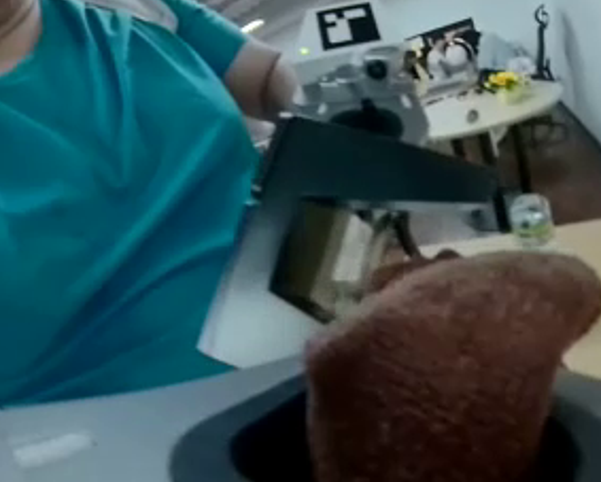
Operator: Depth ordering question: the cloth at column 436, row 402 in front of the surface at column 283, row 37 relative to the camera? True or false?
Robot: True.
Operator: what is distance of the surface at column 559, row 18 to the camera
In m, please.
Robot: The surface at column 559, row 18 is at a depth of 1.701 metres.
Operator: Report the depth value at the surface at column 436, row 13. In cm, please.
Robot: Seen from the camera, the surface at column 436, row 13 lies at a depth of 387.2 centimetres.
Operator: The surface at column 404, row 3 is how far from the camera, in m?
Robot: The surface at column 404, row 3 lies at roughly 4.013 metres from the camera.
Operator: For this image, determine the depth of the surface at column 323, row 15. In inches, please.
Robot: The estimated depth of the surface at column 323, row 15 from the camera is 11.2 inches.
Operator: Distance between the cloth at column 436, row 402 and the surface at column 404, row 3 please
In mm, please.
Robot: A straight line from the cloth at column 436, row 402 to the surface at column 404, row 3 would be 5612 millimetres long.
